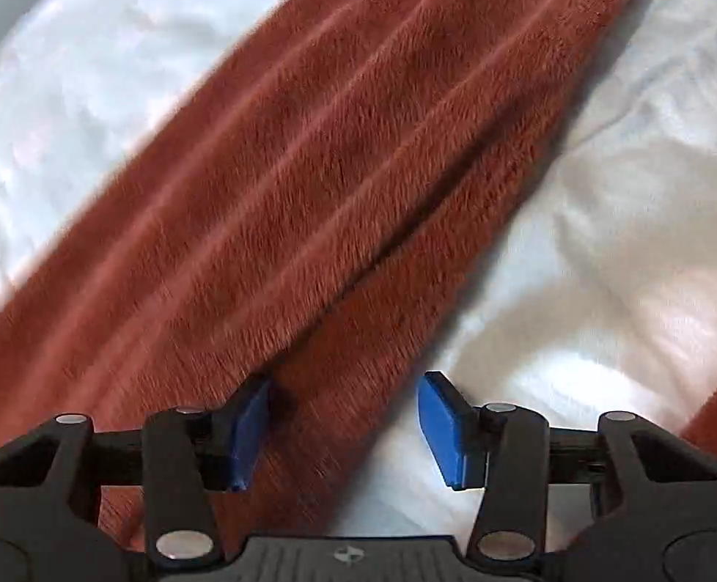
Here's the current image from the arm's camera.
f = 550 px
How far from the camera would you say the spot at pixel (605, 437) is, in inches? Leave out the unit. 3.5
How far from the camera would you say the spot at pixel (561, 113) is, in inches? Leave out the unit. 8.0
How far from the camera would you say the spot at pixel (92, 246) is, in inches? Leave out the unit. 9.9
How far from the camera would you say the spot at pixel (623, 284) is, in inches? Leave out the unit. 6.3
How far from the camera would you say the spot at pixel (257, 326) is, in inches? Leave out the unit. 6.9
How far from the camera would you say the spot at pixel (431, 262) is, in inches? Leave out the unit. 7.0
